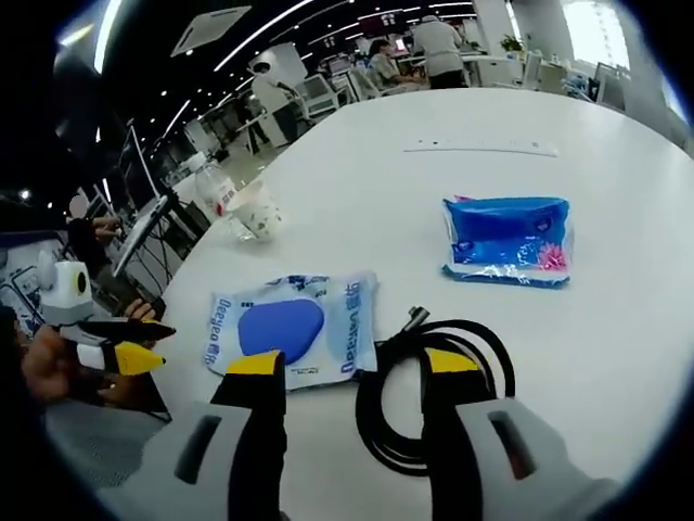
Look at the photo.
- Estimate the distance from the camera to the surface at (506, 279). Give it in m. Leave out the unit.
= 0.164
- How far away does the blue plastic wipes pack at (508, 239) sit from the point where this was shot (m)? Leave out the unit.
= 0.178
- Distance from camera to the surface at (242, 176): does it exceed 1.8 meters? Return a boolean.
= True
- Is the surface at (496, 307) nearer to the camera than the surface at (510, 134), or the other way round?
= surface at (496, 307)
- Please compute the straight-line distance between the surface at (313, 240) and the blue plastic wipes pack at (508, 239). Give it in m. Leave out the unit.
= 0.229
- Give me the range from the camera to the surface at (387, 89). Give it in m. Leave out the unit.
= 1.832
